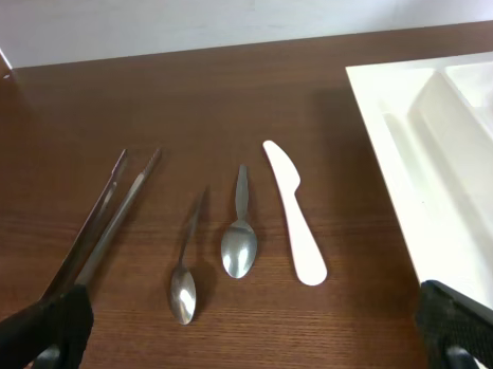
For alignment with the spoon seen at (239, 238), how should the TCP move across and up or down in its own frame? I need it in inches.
To center the spoon seen at (239, 238) on the tool axis, the gripper moves 0.5 in to the left and 3.5 in down.
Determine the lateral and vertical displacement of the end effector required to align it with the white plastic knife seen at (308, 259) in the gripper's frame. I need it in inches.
Go 1.6 in to the right and 3.9 in down.
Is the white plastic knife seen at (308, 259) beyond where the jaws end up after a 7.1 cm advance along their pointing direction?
yes
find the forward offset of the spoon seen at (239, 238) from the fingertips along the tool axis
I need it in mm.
About 154 mm.
